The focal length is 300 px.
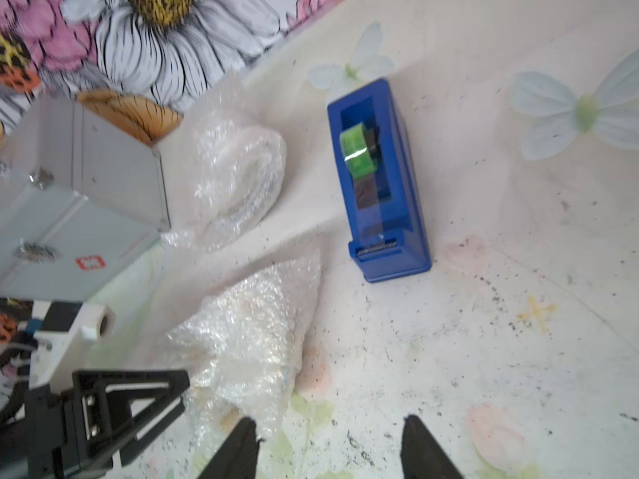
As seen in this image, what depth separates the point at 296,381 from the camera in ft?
0.956

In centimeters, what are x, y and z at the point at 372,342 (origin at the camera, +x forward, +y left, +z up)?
(26.5, -4.8, -8.8)

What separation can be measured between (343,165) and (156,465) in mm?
394

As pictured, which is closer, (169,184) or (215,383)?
(215,383)

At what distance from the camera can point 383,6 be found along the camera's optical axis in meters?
0.372

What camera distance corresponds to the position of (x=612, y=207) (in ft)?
0.687

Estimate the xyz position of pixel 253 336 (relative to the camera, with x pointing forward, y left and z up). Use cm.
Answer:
(26.7, 5.9, -8.2)

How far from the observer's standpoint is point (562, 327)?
20.3cm

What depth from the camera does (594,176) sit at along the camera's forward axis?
22.0 cm

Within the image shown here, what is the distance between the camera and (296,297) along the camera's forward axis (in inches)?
10.26

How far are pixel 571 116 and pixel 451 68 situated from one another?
116 mm

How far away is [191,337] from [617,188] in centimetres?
38.8

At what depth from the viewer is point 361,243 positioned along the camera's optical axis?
0.747ft

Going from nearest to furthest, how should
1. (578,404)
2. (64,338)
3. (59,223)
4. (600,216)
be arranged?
1. (578,404)
2. (600,216)
3. (64,338)
4. (59,223)

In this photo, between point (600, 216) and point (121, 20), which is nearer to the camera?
point (600, 216)

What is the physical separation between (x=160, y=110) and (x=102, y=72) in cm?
8.7

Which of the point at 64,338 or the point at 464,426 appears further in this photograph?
the point at 64,338

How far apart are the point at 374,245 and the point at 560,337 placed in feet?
0.474

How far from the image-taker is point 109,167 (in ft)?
1.417

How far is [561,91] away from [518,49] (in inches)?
2.24

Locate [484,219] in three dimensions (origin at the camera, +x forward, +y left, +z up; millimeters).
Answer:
(248, -139, 15)

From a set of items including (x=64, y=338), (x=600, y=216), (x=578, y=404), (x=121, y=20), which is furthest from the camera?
(x=121, y=20)

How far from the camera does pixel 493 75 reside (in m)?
0.280
